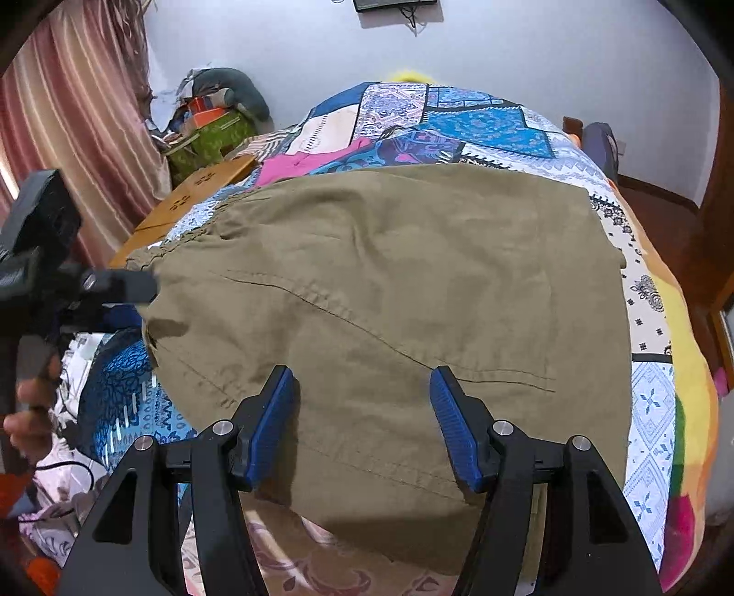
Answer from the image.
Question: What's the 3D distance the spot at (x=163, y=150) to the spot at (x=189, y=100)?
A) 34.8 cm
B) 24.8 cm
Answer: A

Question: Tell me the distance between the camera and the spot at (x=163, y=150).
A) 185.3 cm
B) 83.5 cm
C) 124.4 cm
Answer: C

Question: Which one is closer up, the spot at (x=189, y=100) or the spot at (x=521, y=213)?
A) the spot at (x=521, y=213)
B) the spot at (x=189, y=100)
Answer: A

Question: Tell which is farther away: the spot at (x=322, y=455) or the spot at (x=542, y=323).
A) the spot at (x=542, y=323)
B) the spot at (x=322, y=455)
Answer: A

